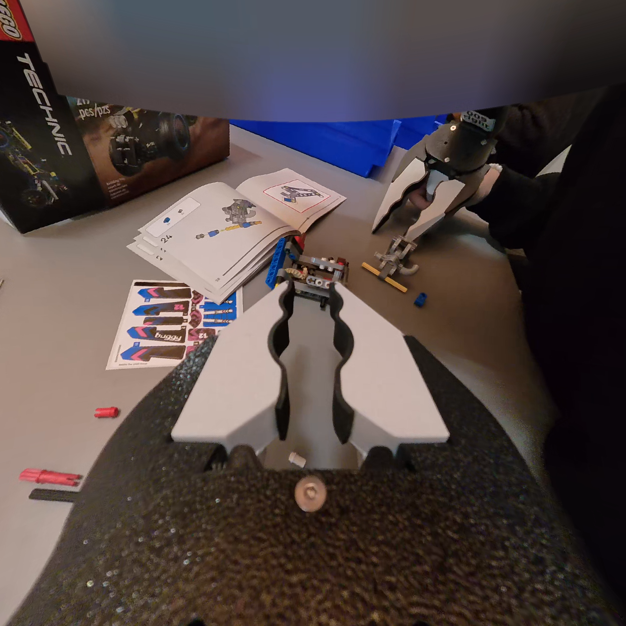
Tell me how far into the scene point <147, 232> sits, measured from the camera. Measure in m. 0.24 m
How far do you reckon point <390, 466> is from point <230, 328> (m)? 0.07 m
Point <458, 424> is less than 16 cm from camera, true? yes
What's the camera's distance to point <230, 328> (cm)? 10 cm
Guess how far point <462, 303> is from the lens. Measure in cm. 29 cm
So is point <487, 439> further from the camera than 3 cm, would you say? yes
